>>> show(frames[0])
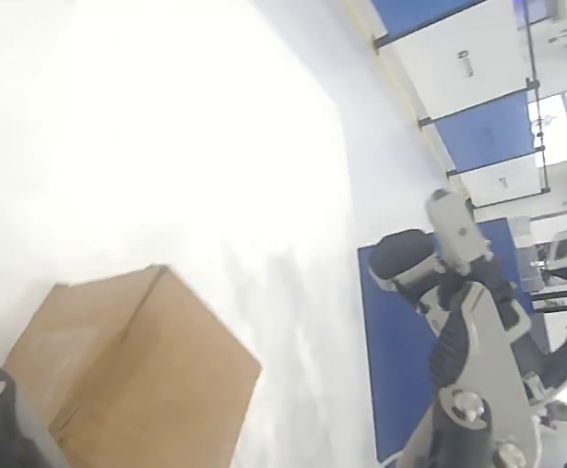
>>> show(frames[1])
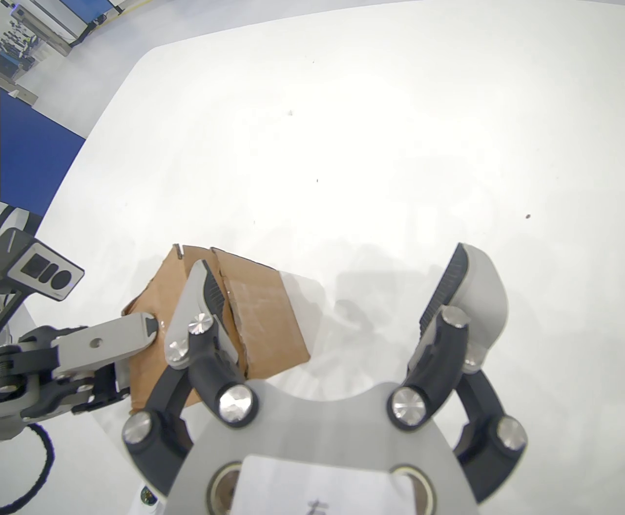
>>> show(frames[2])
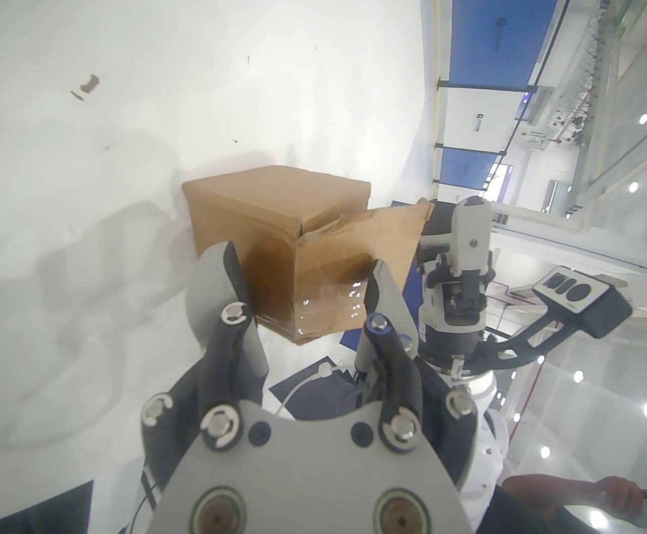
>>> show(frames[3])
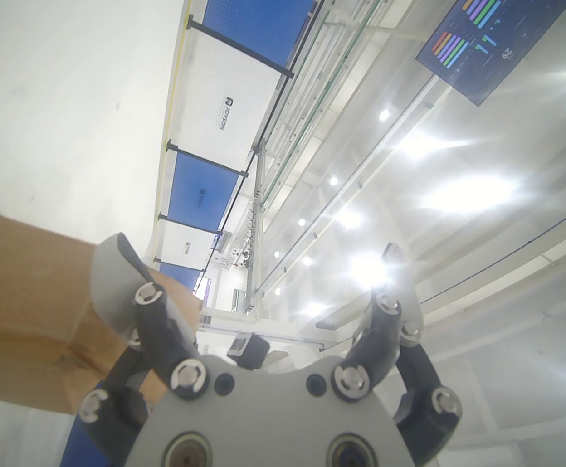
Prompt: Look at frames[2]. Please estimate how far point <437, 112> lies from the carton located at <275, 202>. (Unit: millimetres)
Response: It comes to 4434mm.

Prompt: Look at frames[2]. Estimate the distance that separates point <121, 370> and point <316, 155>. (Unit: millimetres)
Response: Around 229mm, point to point.

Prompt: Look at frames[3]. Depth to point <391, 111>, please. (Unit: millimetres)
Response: Depth: 4155mm.

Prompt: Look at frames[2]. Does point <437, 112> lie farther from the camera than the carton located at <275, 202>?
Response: Yes

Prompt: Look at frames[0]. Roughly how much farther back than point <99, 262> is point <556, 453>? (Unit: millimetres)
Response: 52mm, approximately.

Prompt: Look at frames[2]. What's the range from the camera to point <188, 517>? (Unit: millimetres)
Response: Maybe 45mm.

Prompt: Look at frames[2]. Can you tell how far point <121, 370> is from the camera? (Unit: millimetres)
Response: Maybe 134mm.

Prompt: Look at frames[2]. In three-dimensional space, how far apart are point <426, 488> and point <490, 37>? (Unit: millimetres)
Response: About 3664mm apart.

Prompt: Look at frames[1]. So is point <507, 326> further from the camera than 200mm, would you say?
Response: No

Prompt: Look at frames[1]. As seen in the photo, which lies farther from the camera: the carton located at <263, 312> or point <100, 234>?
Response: Probably point <100, 234>.

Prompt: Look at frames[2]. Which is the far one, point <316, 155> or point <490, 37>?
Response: Point <490, 37>, I'd say.

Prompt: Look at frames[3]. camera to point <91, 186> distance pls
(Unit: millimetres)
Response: 224mm or so.

